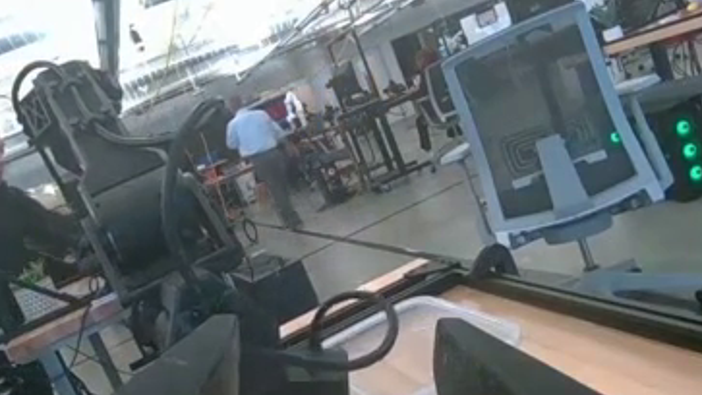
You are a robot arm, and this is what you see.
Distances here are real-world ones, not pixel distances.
Question: Please determine how far apart pixel (507, 355) and pixel (679, 119) are. Tell me briefly.
Answer: Just about 3.7 meters.

Question: Tell me the distance from the camera to pixel (4, 39). Tell me briefly.
Answer: Close to 4.6 meters.

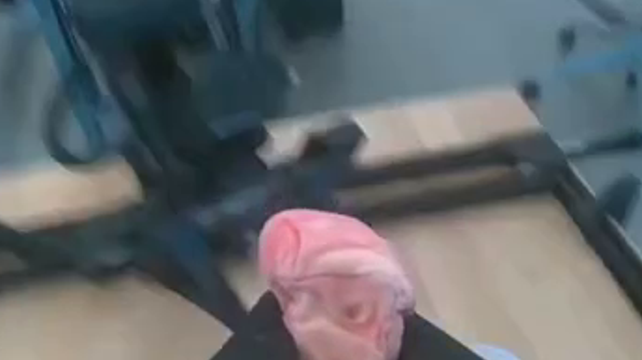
Question: Please determine how far apart pixel (183, 49) and pixel (413, 146) are. Tell me briefly.
Answer: Just about 0.4 meters.

Question: Tell me the distance from the camera to pixel (413, 146). Tell me briefly.
Answer: Close to 0.7 meters.

